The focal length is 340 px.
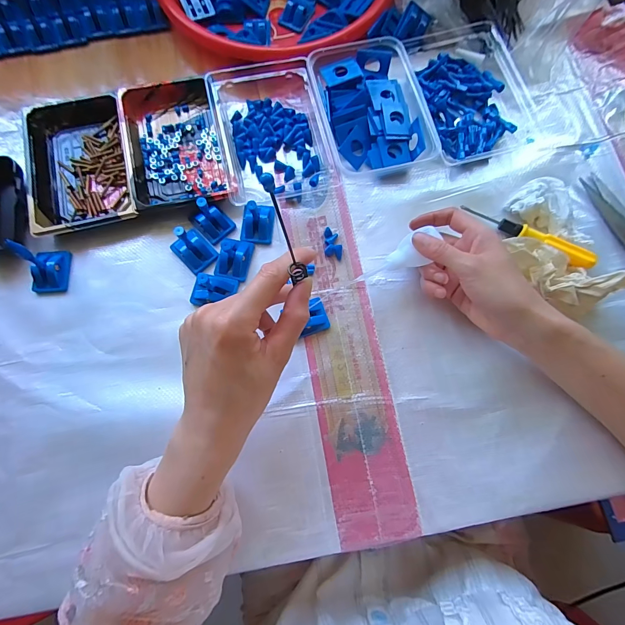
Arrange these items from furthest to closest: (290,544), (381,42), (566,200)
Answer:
(381,42), (566,200), (290,544)

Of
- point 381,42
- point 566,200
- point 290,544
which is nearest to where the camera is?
point 290,544

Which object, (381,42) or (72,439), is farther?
(381,42)

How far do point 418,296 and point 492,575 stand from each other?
0.289 metres

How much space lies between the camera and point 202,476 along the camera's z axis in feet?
0.756

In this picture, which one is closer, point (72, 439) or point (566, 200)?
point (72, 439)

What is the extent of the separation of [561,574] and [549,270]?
1.112 meters

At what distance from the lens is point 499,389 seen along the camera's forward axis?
335mm

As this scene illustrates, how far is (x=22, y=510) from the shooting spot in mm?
309

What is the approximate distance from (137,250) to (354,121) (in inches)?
11.21

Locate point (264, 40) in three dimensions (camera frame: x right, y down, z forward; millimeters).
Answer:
(-61, -342, 426)

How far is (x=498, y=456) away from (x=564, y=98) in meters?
0.440

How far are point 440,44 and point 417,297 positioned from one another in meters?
0.333

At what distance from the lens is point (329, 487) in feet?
1.029

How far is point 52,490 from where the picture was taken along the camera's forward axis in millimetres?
314

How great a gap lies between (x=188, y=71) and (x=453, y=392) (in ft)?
1.618

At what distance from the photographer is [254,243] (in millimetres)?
369

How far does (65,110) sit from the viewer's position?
1.321 ft

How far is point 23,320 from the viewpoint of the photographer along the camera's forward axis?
348mm

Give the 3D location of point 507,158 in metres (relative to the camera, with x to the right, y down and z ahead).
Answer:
(0.231, -0.182, 0.401)

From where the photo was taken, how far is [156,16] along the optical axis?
43.7cm

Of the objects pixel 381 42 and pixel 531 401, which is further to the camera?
pixel 381 42

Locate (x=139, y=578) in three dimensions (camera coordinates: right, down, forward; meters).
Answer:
(-0.109, 0.168, 0.213)
